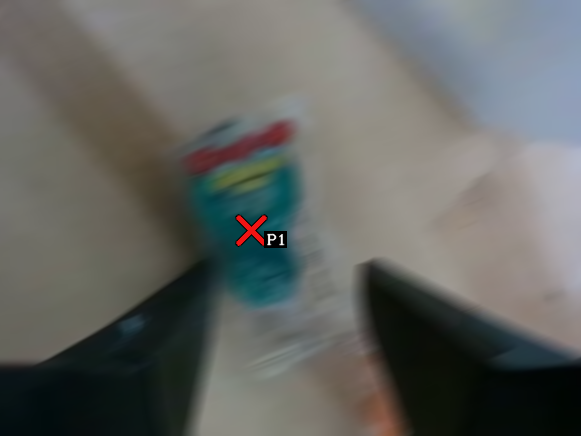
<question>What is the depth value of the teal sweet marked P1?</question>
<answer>10.0 centimetres</answer>
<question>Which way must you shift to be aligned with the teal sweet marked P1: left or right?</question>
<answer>left</answer>
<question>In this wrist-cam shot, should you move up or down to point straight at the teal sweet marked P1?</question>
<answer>up</answer>
